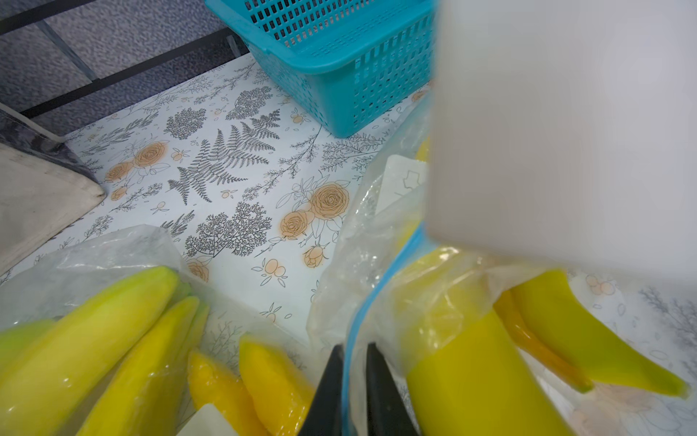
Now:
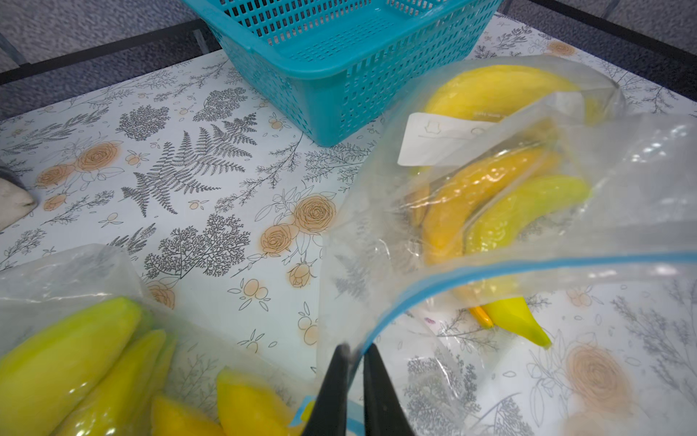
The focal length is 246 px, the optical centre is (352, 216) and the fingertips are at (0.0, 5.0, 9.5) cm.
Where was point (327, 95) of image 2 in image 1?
[339, 87]
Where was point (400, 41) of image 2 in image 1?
[410, 28]
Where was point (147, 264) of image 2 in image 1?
[187, 245]
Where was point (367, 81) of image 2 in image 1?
[378, 70]
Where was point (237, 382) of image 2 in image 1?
[257, 343]
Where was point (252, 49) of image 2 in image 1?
[268, 51]
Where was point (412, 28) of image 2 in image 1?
[421, 14]
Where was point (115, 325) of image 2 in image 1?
[159, 287]
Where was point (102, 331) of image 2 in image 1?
[149, 291]
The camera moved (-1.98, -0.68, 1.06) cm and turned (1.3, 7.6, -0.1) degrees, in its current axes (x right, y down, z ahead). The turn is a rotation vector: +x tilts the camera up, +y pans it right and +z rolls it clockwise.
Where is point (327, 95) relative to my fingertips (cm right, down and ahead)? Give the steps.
In image 1: (339, 87)
Lens distortion: small
With the camera's turn undone = (339, 87) rotated by (-1.3, -7.6, 0.1) degrees = (306, 92)
Parallax in x = 306 − 327 = -21 px
Pixels from centre = 306 − 352 = -46 px
Depth = (focal length × move right − pixels from centre × move ahead) / parallax = (246 × (-1.98) − (-46) × 1.06) / (-21) = (-487.08 − (-48.76)) / (-21) = -438.32 / (-21) = 20.9 cm
Right of the camera ≈ -2.1 cm
Down from the camera ≈ -9.6 cm
From the fingertips = (right, down, depth) − fingertips = (-2.1, -9.6, 20.9) − (0.0, 5.0, 9.5) = (-2.1, -14.6, 11.4) cm
Between the fingers? no
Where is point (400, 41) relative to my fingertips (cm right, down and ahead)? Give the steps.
In image 1: (410, 28)
Lens distortion: small
With the camera's turn undone = (410, 28) rotated by (-1.3, -7.6, 0.1) degrees = (376, 41)
Parallax in x = 376 − 400 = -24 px
Pixels from centre = 376 − 352 = 24 px
Depth = (focal length × move right − pixels from centre × move ahead) / parallax = (246 × (-1.98) − 24 × 1.06) / (-24) = (-487.08 − 25.44) / (-24) = -512.52 / (-24) = 21.4 cm
Right of the camera ≈ 4.2 cm
Down from the camera ≈ -14.3 cm
From the fingertips = (right, down, depth) − fingertips = (4.2, -14.3, 21.4) − (0.0, 5.0, 9.5) = (4.2, -19.3, 11.9) cm
Between the fingers? no
